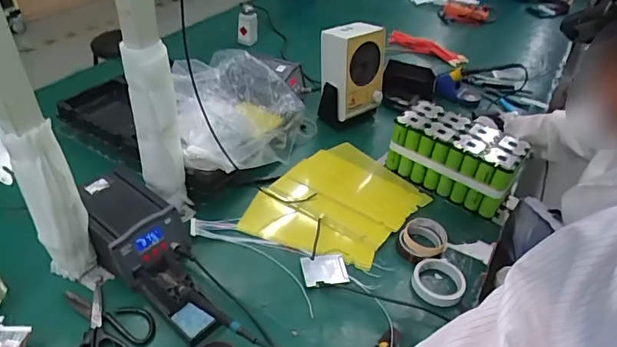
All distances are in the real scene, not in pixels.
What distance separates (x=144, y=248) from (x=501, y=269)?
2.705 ft

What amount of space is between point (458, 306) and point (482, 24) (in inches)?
57.40

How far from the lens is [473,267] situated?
0.880 meters

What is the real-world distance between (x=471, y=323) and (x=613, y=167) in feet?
2.428

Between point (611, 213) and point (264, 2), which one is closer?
point (611, 213)

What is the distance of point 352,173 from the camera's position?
107.4cm

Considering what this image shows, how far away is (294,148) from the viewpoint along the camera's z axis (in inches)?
45.04

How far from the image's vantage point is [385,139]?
1.211 m

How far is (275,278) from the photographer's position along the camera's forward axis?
0.818 metres

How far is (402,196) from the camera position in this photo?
1.020 meters

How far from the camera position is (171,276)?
0.752m

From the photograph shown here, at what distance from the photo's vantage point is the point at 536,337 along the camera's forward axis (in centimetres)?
36.9

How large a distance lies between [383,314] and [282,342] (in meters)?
0.181

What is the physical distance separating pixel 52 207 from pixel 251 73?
18.01 inches

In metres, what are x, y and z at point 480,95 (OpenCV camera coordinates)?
(0.551, -0.250, 1.453)

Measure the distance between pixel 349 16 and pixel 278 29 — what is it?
0.617 meters

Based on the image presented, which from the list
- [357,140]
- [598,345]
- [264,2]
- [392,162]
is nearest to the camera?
[598,345]

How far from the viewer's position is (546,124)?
1.201 meters

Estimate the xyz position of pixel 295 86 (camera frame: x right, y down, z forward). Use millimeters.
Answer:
(-38, -244, 1264)

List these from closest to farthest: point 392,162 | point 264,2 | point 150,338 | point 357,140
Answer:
point 150,338 < point 392,162 < point 357,140 < point 264,2

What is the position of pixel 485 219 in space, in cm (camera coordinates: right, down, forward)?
(38.2, 9.9, 97.7)

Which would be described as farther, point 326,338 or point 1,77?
point 326,338

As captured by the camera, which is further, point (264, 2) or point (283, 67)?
point (264, 2)
